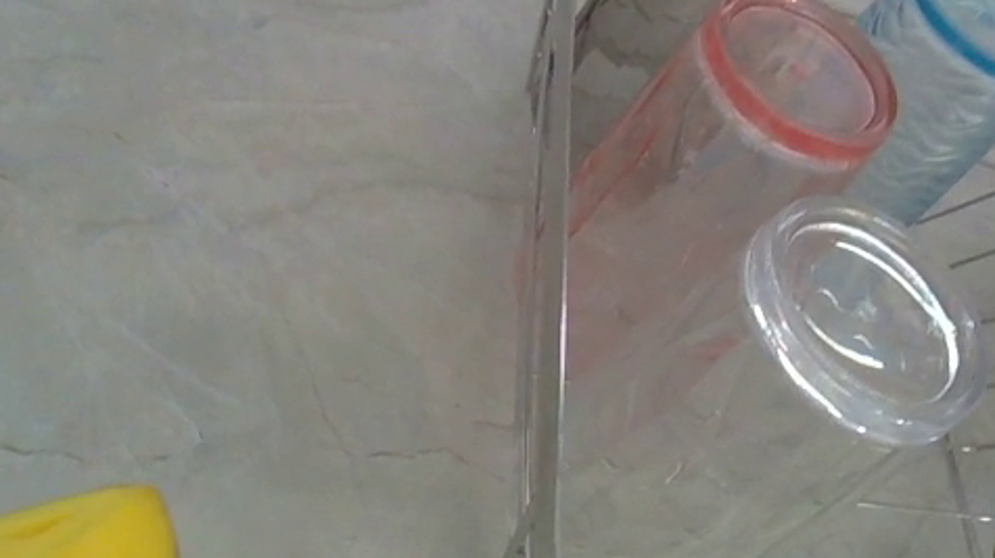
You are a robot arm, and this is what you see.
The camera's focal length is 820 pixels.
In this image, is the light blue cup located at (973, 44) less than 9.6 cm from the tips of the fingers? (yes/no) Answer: No.
